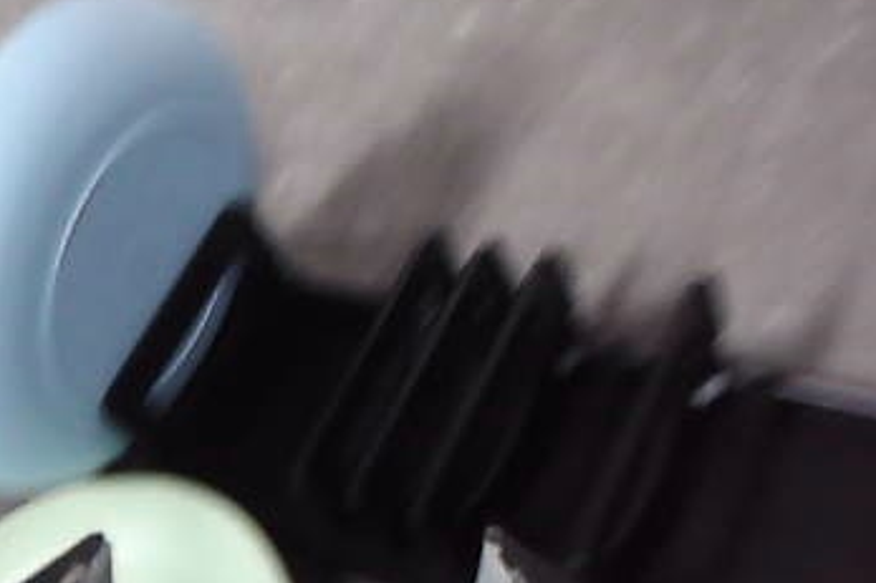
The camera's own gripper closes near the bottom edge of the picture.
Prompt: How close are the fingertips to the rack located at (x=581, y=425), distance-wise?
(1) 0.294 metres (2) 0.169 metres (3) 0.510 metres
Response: 1

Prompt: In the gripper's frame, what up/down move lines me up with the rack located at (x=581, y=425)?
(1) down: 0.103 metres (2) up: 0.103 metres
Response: 1

